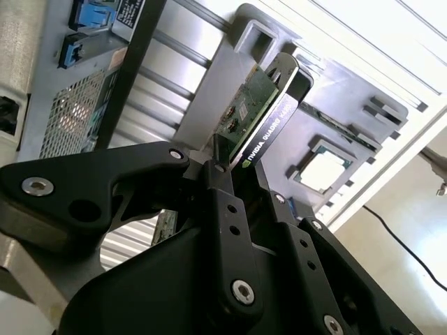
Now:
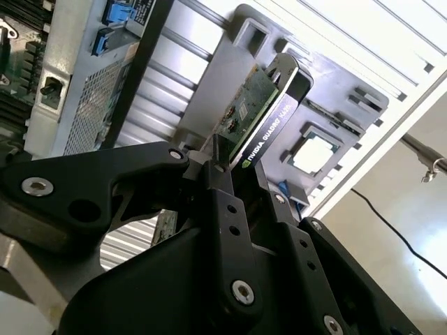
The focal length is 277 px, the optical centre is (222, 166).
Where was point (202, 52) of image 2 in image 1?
[199, 58]
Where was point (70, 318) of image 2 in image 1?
on the gripper
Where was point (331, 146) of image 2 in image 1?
[343, 161]
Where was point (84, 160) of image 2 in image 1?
on the gripper
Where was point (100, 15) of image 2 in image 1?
[66, 17]
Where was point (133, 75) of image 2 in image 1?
[121, 83]
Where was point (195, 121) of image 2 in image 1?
[192, 133]
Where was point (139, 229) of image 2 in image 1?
[132, 247]
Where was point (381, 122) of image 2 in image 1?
[398, 135]
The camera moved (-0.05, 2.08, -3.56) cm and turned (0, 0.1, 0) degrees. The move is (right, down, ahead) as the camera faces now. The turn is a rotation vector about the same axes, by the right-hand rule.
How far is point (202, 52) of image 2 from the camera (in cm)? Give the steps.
Match in image 1: (199, 58)
Lens distortion: small
With the camera's turn undone = (199, 58) rotated by (0, -0.1, 0) degrees = (199, 58)
Parallax in y = 58 - 52 = 6 px, too small to triangulate
Depth by eye: about 31.8 cm
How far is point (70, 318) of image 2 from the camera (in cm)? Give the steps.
Match in image 1: it moves with the camera, so can't triangulate
Depth by eye: about 5.0 cm
